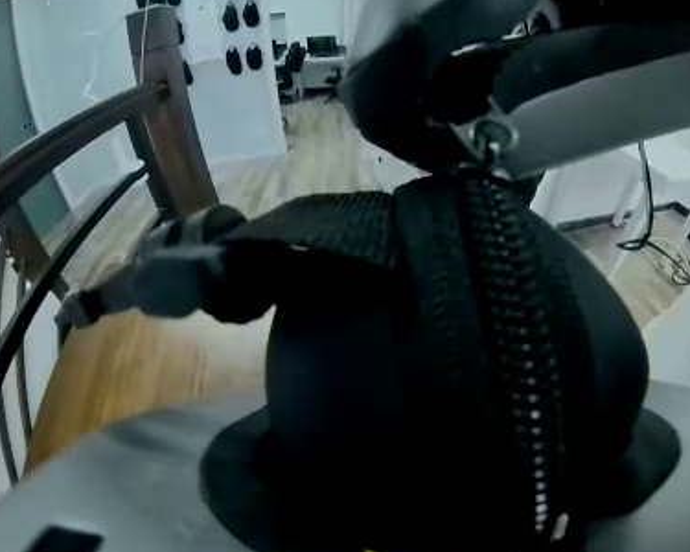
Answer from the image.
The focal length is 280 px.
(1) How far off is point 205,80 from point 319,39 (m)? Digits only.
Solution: 3.517
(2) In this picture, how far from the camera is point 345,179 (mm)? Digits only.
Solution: 2312
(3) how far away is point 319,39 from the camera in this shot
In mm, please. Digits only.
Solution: 4436
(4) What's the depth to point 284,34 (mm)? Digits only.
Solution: 4401
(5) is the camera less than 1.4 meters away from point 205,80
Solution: No.
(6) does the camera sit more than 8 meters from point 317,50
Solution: No.
